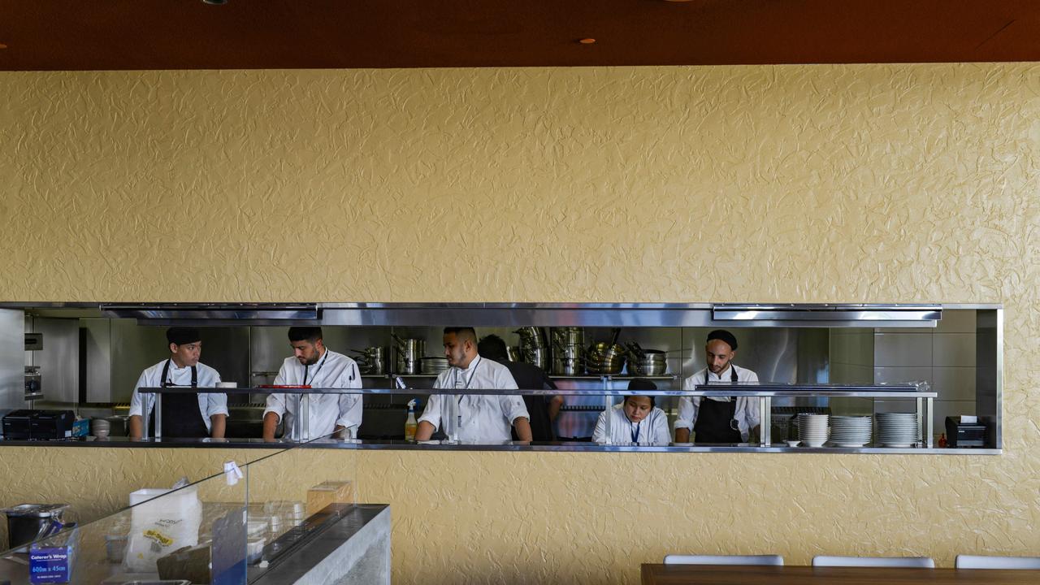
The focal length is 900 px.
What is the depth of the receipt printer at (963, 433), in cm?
364.6
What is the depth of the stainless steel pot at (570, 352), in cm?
557.0
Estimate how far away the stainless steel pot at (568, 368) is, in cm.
558.2
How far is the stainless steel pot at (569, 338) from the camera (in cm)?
558.6
